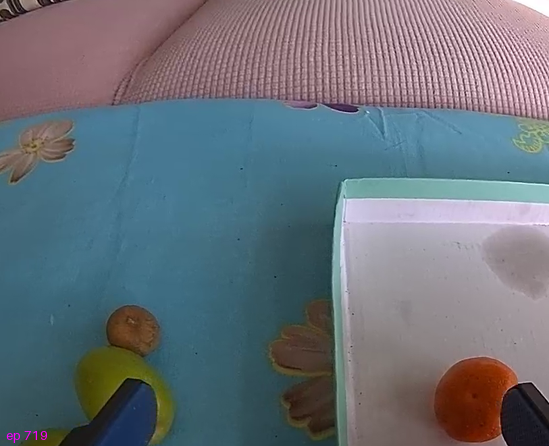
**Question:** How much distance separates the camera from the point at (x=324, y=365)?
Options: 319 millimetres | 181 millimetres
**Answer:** 181 millimetres

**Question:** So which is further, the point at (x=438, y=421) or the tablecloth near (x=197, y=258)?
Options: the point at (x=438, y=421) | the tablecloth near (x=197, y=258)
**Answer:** the tablecloth near (x=197, y=258)

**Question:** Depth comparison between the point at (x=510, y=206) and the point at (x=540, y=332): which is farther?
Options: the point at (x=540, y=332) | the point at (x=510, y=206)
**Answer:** the point at (x=510, y=206)

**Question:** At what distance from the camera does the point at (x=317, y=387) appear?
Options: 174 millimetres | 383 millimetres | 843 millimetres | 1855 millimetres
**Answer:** 174 millimetres

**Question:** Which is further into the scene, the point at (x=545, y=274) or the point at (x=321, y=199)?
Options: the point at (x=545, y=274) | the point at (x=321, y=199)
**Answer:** the point at (x=321, y=199)

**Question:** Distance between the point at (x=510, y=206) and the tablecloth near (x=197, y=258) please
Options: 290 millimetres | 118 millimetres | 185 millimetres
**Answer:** 185 millimetres

